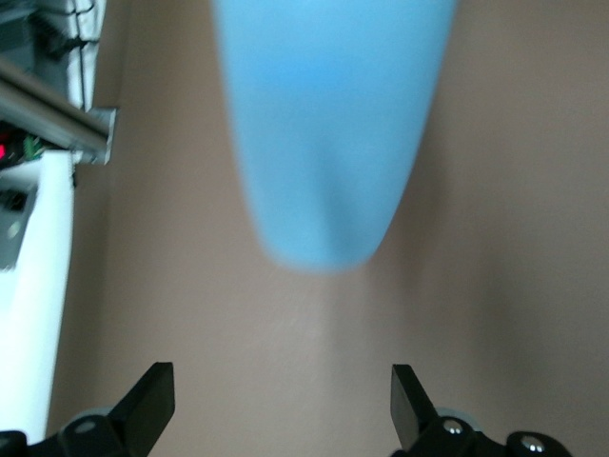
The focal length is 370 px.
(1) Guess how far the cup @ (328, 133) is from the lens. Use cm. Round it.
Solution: 21 centimeters
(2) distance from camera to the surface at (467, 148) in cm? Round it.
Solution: 43 centimeters
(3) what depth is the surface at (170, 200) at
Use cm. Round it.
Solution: 47 centimeters
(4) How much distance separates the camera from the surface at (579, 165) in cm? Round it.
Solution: 41 centimeters
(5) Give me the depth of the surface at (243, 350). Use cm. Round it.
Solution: 43 centimeters
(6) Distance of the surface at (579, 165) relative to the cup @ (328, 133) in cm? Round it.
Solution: 35 centimeters
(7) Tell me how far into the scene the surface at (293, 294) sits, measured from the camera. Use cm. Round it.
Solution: 43 centimeters
